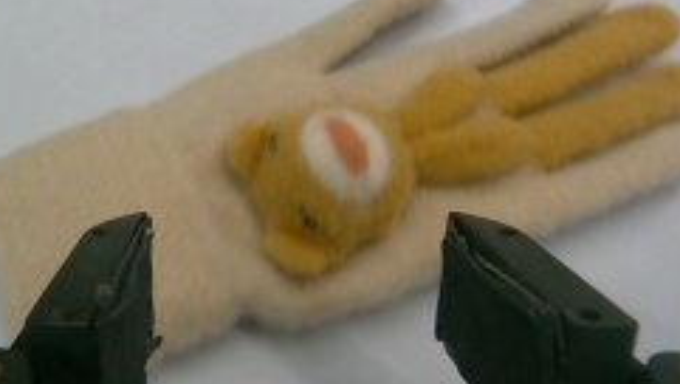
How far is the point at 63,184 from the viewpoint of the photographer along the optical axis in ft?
0.470

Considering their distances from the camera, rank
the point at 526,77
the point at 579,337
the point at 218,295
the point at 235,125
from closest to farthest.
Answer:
the point at 579,337, the point at 218,295, the point at 235,125, the point at 526,77

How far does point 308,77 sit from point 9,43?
0.355ft

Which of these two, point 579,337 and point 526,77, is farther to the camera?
point 526,77

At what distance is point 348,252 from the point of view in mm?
145

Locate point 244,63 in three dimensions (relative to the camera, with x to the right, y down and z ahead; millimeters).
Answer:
(-29, -38, 184)

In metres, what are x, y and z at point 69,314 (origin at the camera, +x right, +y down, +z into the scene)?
(-0.031, 0.014, 0.066)

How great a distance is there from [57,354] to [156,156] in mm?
92

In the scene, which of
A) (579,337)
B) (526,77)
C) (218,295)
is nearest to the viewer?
(579,337)

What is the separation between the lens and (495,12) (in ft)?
0.717

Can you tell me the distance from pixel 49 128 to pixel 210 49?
0.058 m

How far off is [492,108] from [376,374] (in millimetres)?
75

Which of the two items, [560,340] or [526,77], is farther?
[526,77]

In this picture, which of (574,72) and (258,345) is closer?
(258,345)

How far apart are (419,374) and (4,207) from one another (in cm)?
10.7

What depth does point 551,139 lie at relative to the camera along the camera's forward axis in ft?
0.553

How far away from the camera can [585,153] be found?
0.562 ft

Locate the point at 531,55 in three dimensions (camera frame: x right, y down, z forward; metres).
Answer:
(0.054, -0.039, 0.189)

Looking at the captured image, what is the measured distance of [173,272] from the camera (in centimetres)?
13.3

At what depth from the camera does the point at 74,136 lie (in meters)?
0.156

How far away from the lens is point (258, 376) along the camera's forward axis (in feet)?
0.463

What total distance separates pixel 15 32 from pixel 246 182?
11.8 centimetres

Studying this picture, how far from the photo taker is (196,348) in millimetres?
143
